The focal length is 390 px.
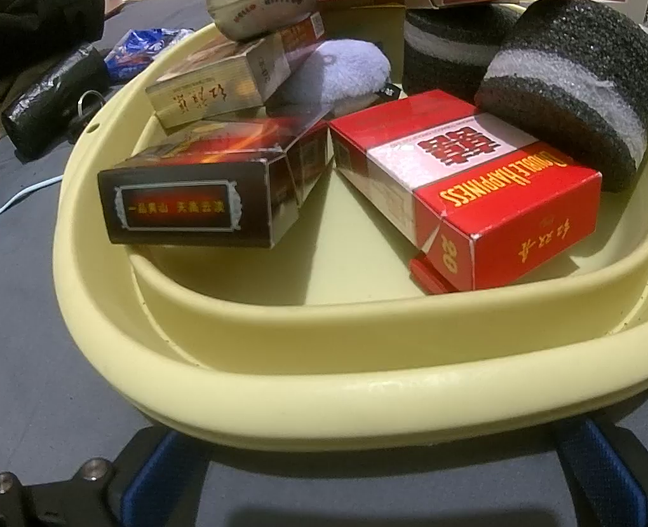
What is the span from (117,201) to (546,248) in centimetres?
12.6

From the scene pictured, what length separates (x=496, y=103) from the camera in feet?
0.388

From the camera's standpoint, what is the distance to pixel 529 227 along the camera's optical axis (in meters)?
0.093

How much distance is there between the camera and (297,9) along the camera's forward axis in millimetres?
130

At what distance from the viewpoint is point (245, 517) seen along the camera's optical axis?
0.288 ft

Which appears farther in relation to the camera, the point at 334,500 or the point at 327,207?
the point at 327,207

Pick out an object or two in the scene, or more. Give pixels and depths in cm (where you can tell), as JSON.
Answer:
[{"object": "pale yellow basin", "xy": [387, 384], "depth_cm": 7.1}, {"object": "gold box", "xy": [215, 88], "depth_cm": 13.9}, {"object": "red Double Happiness box", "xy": [469, 188], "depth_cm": 10.2}, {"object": "black bag", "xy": [57, 98]}, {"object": "dark box", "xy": [203, 193], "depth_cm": 9.4}]

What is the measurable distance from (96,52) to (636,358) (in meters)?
0.332

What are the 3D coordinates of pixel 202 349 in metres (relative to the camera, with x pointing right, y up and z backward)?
(-0.034, -0.023, -0.101)

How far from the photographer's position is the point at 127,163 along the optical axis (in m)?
0.101

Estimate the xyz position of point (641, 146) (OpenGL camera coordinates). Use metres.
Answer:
(0.101, 0.041, -0.089)

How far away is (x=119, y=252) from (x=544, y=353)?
12.9cm

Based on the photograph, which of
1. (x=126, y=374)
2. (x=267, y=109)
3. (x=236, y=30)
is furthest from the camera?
(x=267, y=109)

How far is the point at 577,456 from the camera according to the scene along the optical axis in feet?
0.255

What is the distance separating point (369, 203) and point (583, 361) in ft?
0.333

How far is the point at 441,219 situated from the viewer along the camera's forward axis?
3.79 inches

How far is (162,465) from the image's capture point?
0.080 m
